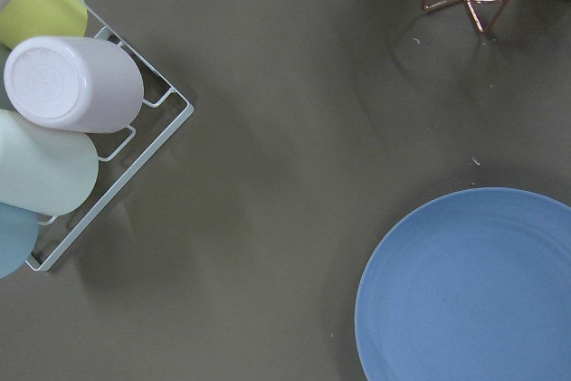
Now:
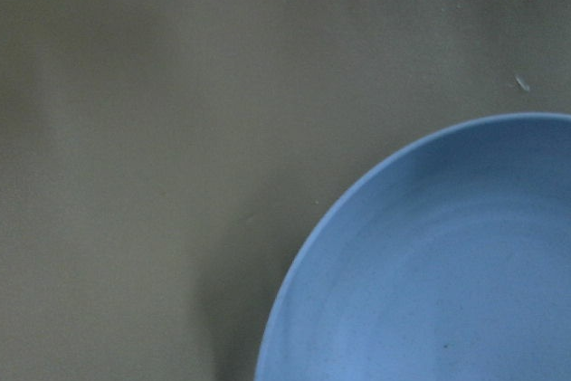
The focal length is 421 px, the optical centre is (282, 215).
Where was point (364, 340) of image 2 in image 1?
[403, 300]
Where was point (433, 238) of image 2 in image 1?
[432, 249]
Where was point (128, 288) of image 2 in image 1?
[294, 286]
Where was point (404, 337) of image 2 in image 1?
[423, 297]
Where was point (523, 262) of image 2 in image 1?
[482, 256]
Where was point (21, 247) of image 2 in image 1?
[247, 273]
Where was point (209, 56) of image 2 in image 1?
[314, 175]
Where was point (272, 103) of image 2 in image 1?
[347, 193]
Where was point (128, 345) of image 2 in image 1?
[297, 311]
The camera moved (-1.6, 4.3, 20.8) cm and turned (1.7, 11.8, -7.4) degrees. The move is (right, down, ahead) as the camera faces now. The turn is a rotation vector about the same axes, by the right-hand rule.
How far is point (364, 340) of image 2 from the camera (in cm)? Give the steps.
Same point in image 1: (403, 300)
Lens distortion: small
With the camera's turn undone = (403, 300) rotated by (-1.7, -11.8, 7.4) degrees = (302, 319)
Shift in x = 302 - 364 = -62 px
Pixels from centre = 302 - 282 = 20 px
Depth = (focal length * move right - pixels from centre * move ahead) / shift = (421 * (-1.6) - 20 * 20.8) / (-62) = (-673.6 - 416) / (-62) = -1089.6 / (-62) = 17.6 cm
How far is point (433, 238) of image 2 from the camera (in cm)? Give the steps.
Same point in image 1: (432, 249)
Lens distortion: small
With the camera's turn undone = (432, 249) rotated by (-1.7, -11.8, 7.4) degrees = (334, 272)
Shift in x = 334 - 433 = -99 px
Pixels from centre = 334 - 282 = 52 px
Depth = (focal length * move right - pixels from centre * move ahead) / shift = (421 * (-1.6) - 52 * 20.8) / (-99) = (-673.6 - 1081.6) / (-99) = -1755.2 / (-99) = 17.7 cm
